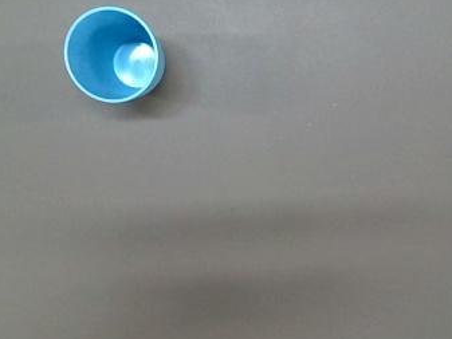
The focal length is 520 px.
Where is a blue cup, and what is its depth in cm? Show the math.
Position in the image: (113, 52)
Opposite edges: (90, 10), (134, 98)
Size in the image = √((134 − 90)² + (98 − 10)²) = 98 px
Real size ≈ 9.7 cm
Depth = focal length × real size ÷ size in the image = 520 × 9.7 ÷ 98 = 51.5 cm
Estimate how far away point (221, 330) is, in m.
0.579
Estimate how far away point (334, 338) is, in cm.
58.1
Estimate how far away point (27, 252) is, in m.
0.562
